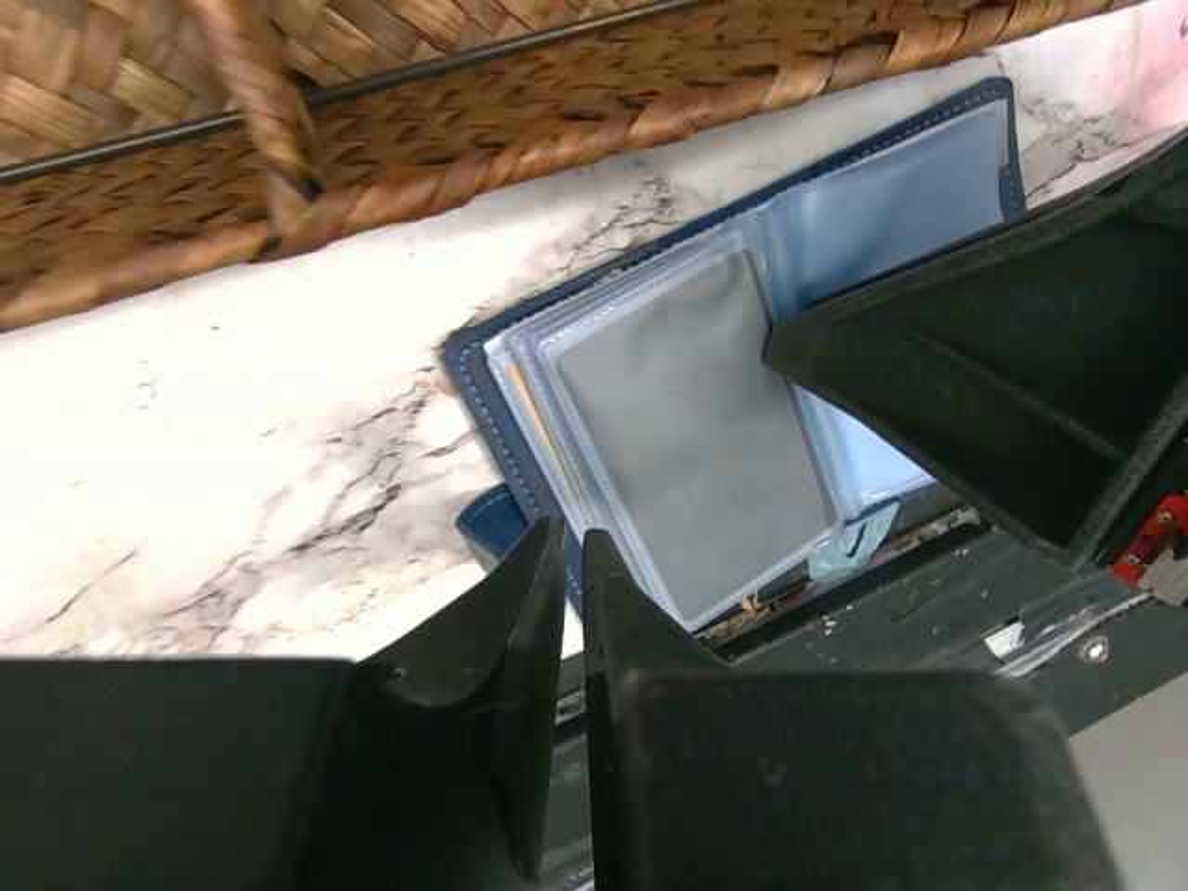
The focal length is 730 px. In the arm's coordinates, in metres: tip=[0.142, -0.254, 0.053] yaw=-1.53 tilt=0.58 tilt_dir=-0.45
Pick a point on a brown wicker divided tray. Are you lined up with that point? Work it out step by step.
Brown wicker divided tray: at (188, 138)
Spot straight below the gripper: (530, 479)
Gap right in the picture ≈ -0.063 m
Gap up in the picture ≈ 0.079 m
Picture right, in the arm's axes = (cos(yaw), sin(yaw)) = (cos(-1.53), sin(-1.53)) = (0.041, -0.999)
Picture up, in the arm's axes = (-sin(yaw), cos(yaw)) = (0.999, 0.041)
Move = gap right * picture right + gap up * picture up = -0.063 * (0.041, -0.999) + 0.079 * (0.999, 0.041) = (0.076, 0.066) m
Goal = tip + move = (0.142, -0.254) + (0.076, 0.066) = (0.218, -0.188) m
Distance to move = sqrt(0.076^2 + 0.066^2) = 0.101 m
Lined up (within 0.02 m)? 0.101 >= 0.02, so no
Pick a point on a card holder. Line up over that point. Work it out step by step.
Card holder: at (516, 362)
Spot straight below the gripper: (530, 479)
Gap right in the picture ≈ -0.002 m
Gap up in the picture ≈ 0.030 m
Picture right, in the arm's axes = (cos(yaw), sin(yaw)) = (cos(-1.53), sin(-1.53)) = (0.041, -0.999)
Picture up, in the arm's axes = (-sin(yaw), cos(yaw)) = (0.999, 0.041)
Move = gap right * picture right + gap up * picture up = -0.002 * (0.041, -0.999) + 0.030 * (0.999, 0.041) = (0.030, 0.003) m
Goal = tip + move = (0.142, -0.254) + (0.030, 0.003) = (0.172, -0.251) m
Distance to move = sqrt(0.030^2 + 0.003^2) = 0.030 m
Lined up to begin with (within 0.02 m)? 0.030 >= 0.02, so no
